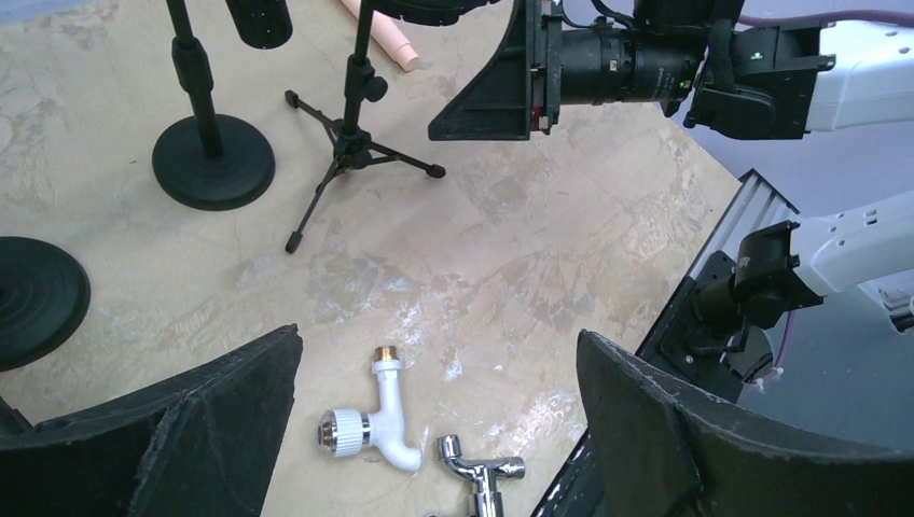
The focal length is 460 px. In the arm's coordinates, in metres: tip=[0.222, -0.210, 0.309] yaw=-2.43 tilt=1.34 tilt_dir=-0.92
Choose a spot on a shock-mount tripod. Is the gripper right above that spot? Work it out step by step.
Shock-mount tripod: pixel (367, 85)
Spot straight below the gripper: (361, 441)
Gap right in the picture ≈ -0.035 m
Gap up in the picture ≈ 0.260 m
Picture right, in the arm's axes = (cos(yaw), sin(yaw)) = (cos(-2.43), sin(-2.43)) = (-0.757, -0.653)
Picture up, in the arm's axes = (-sin(yaw), cos(yaw)) = (0.653, -0.757)
Move = gap right × picture right + gap up × picture up = -0.035 × (-0.757, -0.653) + 0.260 × (0.653, -0.757) = (0.196, -0.174) m
Target = tip + move = (0.222, -0.210) + (0.196, -0.174) = (0.418, -0.384) m
Length of the move = √(0.196² + (-0.174)²) = 0.262 m
Lined up (within 0.02 m)? 0.262 ≥ 0.02, so no
